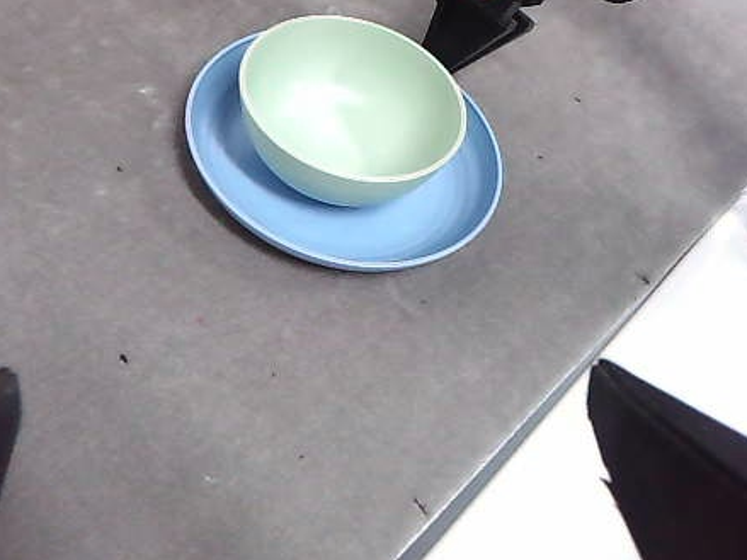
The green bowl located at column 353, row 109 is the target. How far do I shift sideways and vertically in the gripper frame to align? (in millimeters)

Right: 30 millimeters and down: 54 millimeters.

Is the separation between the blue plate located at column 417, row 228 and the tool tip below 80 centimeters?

Yes.

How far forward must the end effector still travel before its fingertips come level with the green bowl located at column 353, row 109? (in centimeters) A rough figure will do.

40 centimeters.

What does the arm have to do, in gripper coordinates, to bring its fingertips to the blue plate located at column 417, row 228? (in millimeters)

Right: 65 millimeters, down: 107 millimeters and forward: 322 millimeters.

